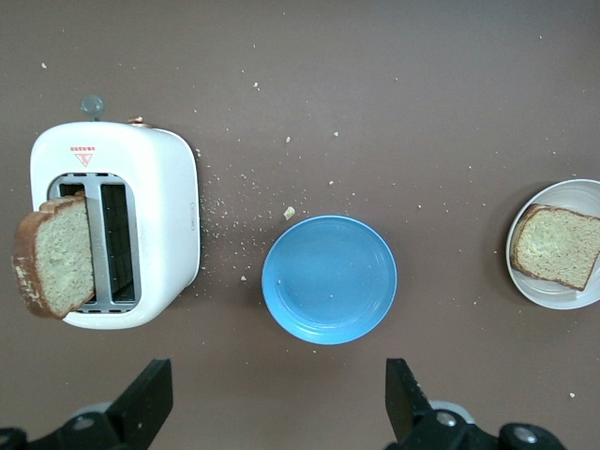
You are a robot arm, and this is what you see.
What is the distance between the camera and the spot at (580, 242)? [cm]
52.7cm

depth from camera for the spot at (562, 188)
[cm]
52.4cm

How far does the spot at (184, 393) sit from the spot at (445, 300)? [cm]
44.5cm

What depth does the camera see the spot at (184, 393) at? [cm]
58.7cm

How far does the camera sit from the spot at (6, 230)? [cm]
53.0cm

